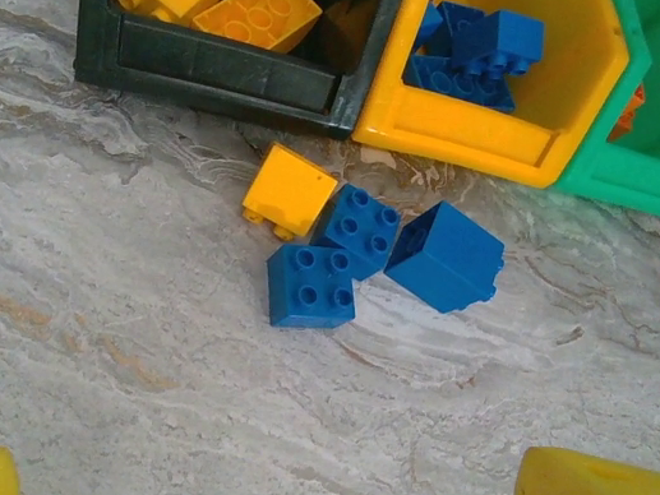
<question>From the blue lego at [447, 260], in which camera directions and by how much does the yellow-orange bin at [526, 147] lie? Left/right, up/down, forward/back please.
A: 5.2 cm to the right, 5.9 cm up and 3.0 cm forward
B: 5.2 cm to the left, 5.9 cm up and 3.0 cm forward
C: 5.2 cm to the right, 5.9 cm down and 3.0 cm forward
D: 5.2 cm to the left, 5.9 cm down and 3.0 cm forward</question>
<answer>A</answer>
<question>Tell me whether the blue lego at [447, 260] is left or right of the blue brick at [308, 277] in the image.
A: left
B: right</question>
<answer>B</answer>
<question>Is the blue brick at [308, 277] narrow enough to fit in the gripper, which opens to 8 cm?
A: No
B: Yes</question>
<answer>B</answer>
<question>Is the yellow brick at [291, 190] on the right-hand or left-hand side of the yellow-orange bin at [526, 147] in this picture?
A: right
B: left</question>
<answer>B</answer>
